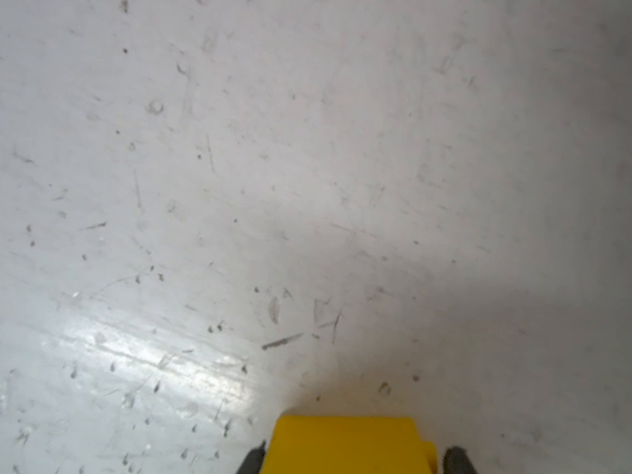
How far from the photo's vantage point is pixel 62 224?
107mm

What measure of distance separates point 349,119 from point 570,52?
0.202 ft

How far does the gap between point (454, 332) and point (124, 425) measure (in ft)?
0.313

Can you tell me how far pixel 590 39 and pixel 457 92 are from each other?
3.8cm

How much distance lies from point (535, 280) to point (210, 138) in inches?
3.76

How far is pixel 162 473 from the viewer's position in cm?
11.0

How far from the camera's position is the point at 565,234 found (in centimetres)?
9.8

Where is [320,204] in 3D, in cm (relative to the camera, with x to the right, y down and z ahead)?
(0.2, -0.8, 10.2)

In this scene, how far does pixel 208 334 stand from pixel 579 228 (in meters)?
0.106

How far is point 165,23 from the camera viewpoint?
0.103 meters

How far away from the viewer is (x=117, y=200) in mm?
106

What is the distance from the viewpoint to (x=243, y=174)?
10.3 cm

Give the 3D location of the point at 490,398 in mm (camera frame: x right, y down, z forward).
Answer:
(50, 43, 102)

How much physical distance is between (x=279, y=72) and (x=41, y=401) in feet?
0.348

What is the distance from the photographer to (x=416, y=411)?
0.104 meters

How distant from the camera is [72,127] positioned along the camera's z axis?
10.6 cm

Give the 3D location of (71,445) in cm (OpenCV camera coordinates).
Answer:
(-6.8, 5.5, 11.1)

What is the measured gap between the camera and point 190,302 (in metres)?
0.106
